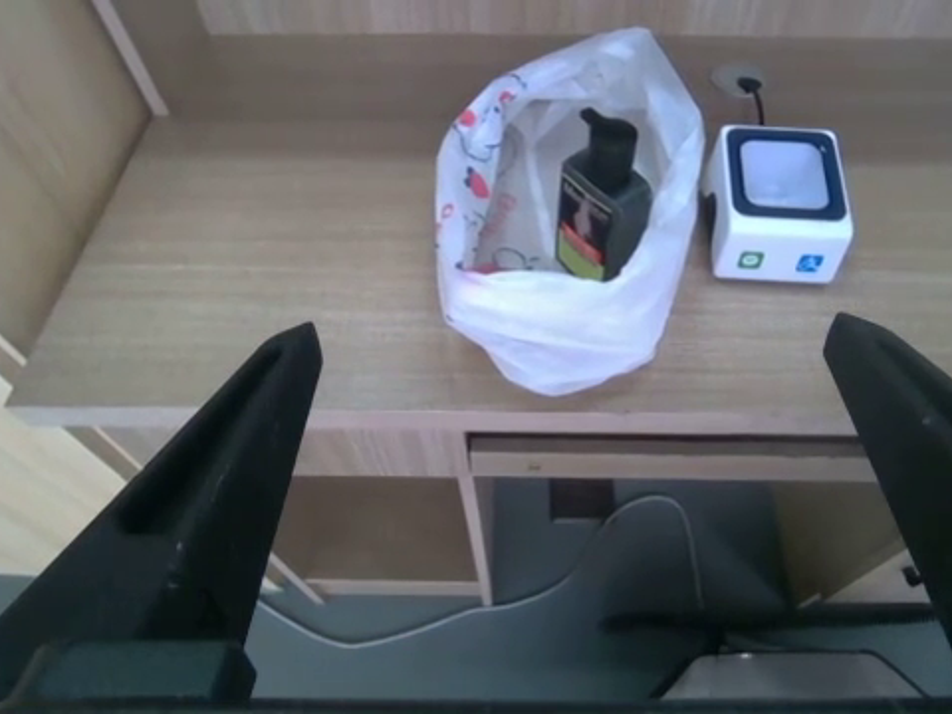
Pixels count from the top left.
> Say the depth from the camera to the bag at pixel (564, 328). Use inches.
The bag at pixel (564, 328) appears at a camera distance of 16.7 in.
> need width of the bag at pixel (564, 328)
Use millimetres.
Width-wise, the bag at pixel (564, 328) comes in at 200 mm.
